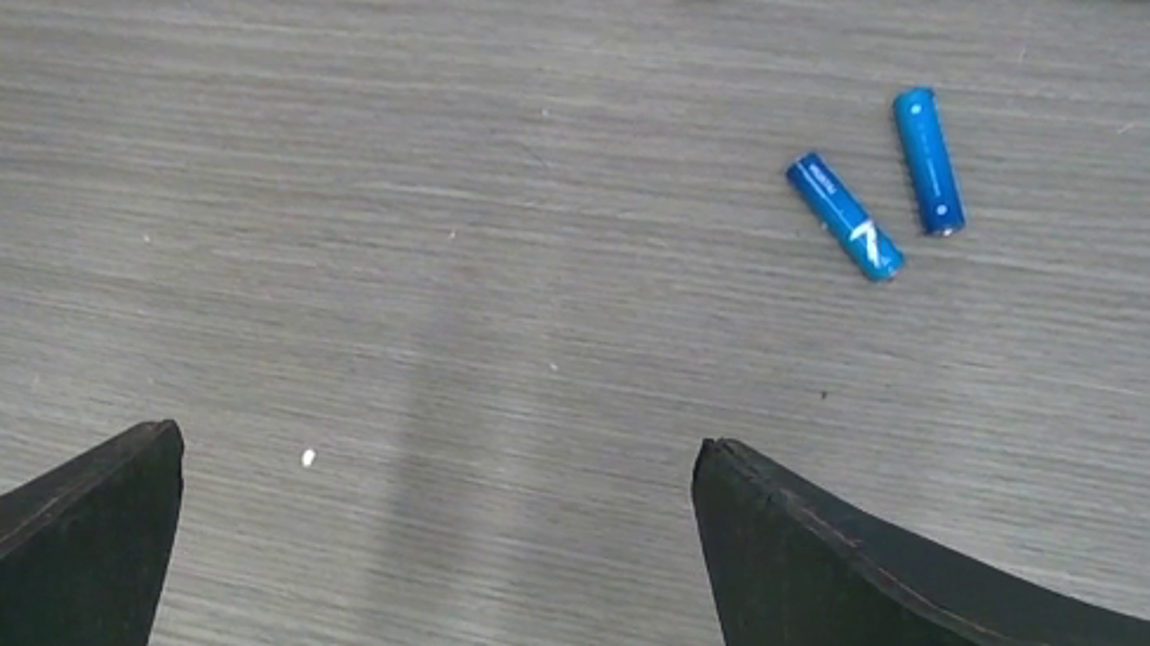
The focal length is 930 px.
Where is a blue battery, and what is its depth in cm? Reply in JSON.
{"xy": [816, 182], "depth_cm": 26.5}
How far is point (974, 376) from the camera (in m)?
0.257
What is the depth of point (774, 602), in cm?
11.4
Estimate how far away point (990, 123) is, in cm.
26.7
